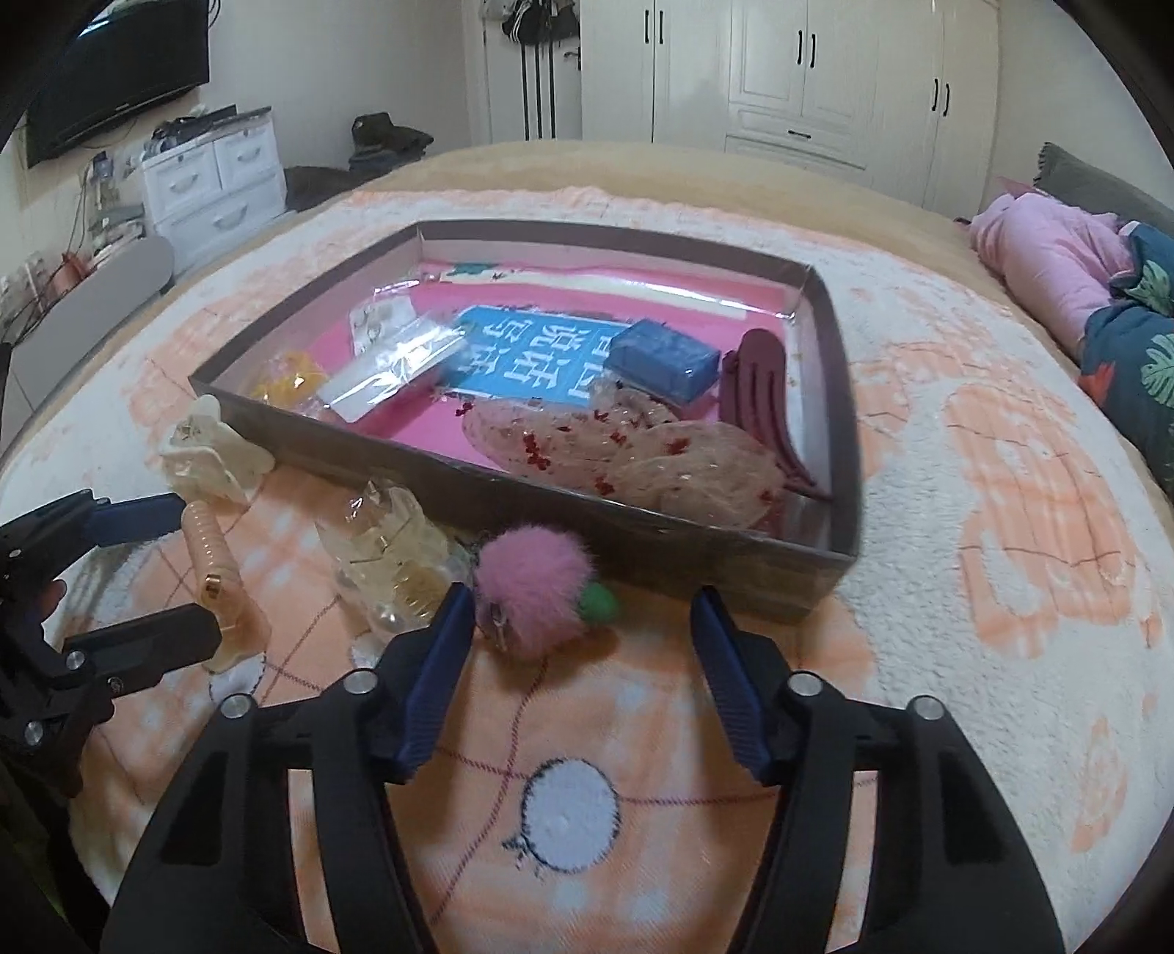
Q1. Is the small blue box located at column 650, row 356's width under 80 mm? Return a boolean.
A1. True

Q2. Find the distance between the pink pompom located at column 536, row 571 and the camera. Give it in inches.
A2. About 4.3 in.

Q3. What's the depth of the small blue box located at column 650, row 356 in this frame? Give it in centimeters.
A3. Looks like 17.7 cm.

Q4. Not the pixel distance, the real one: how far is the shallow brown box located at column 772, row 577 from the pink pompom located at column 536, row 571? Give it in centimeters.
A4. Around 6.2 cm, point to point.

